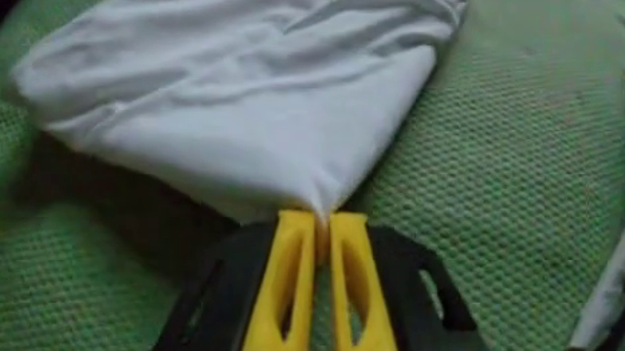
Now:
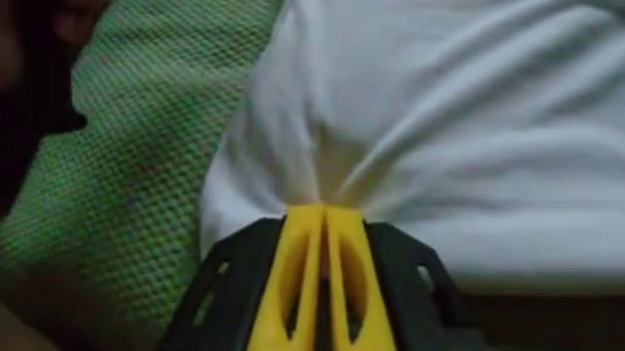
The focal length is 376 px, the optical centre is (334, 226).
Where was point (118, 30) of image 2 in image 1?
out of view
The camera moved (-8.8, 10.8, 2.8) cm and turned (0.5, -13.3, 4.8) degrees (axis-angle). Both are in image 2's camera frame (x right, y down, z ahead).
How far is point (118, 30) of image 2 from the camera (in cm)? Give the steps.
In image 1: out of view, so can't triangulate
Depth ≈ 33.7 cm
